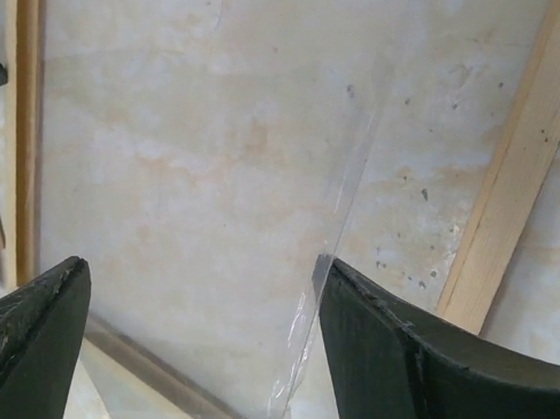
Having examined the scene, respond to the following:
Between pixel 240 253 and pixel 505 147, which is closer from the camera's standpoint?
pixel 505 147

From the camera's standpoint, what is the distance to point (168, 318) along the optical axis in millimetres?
331

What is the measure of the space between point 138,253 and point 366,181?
170mm

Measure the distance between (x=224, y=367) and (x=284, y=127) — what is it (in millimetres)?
159

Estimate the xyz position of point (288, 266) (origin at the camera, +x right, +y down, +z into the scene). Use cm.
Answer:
(0.3, 3.1, 27.2)

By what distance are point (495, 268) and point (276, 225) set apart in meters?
0.105

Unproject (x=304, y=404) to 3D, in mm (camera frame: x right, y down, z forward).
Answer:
(13, 111, 289)

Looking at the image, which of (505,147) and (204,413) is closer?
(505,147)

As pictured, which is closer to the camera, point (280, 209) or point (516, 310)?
point (516, 310)

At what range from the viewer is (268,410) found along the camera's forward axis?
304 mm

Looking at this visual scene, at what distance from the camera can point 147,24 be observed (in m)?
0.282

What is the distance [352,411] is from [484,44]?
0.500 ft

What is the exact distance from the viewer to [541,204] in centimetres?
20.6

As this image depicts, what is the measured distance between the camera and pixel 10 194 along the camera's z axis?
37.0cm

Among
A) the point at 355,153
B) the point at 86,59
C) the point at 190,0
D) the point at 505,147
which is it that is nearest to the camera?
the point at 505,147

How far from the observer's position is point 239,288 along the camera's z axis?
0.962 ft

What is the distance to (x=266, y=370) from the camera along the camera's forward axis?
0.977 feet

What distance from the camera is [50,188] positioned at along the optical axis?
36.7cm

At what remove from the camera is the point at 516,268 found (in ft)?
0.710

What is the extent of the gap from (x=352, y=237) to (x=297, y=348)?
0.250 ft

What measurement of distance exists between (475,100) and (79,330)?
171 mm

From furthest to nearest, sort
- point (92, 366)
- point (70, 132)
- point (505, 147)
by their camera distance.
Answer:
point (92, 366) → point (70, 132) → point (505, 147)

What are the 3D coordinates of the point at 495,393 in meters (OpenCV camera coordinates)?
(0.024, 0.021, 0.061)
